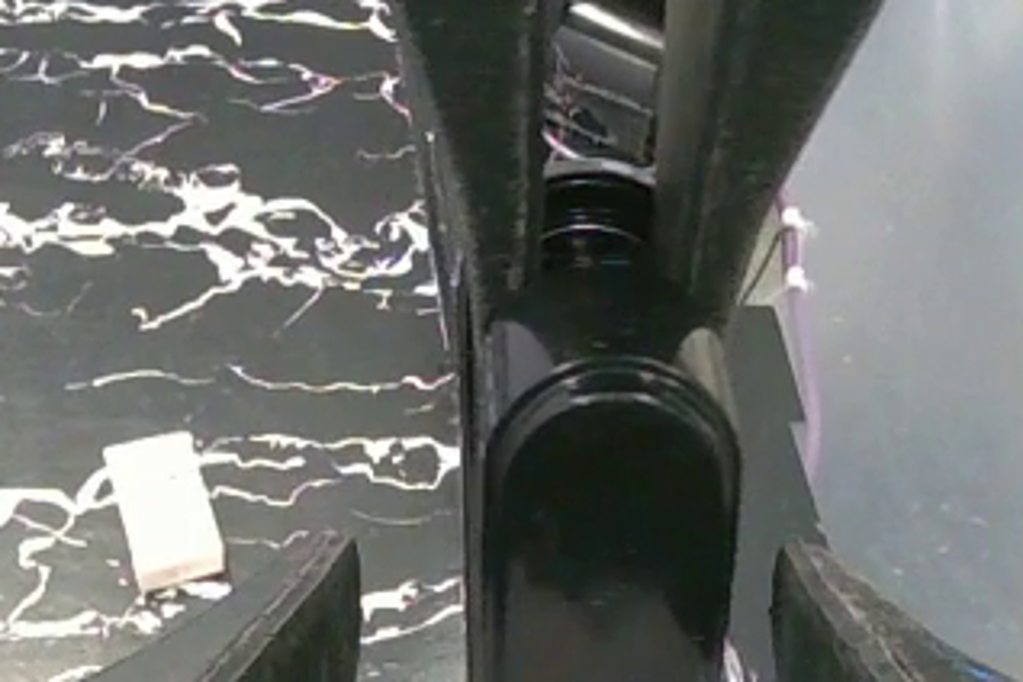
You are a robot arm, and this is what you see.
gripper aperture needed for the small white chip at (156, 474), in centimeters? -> About 3.0 cm.
